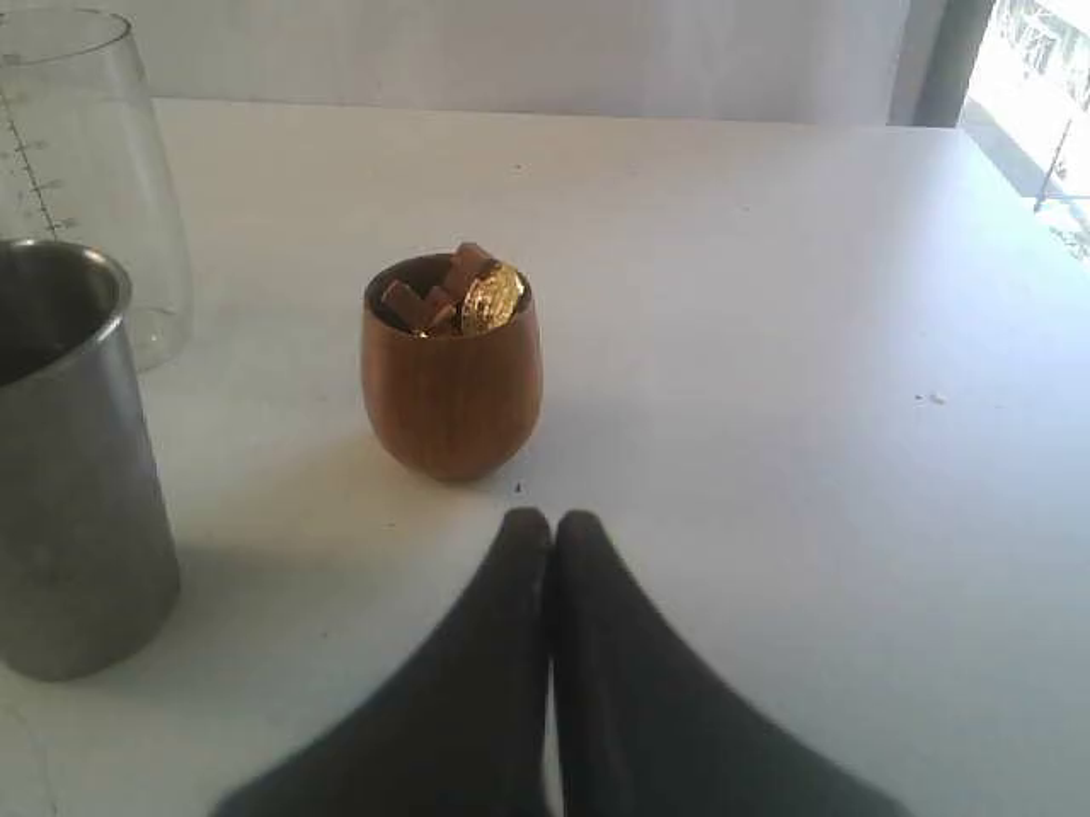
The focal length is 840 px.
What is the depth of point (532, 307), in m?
0.322
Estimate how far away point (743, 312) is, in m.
0.465
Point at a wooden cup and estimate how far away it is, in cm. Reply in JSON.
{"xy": [452, 383], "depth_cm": 30.8}
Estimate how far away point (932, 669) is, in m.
0.281
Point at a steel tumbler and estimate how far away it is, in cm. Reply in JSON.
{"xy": [68, 494], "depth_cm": 23.9}
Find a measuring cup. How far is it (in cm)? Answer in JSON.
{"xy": [94, 171], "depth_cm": 36.0}
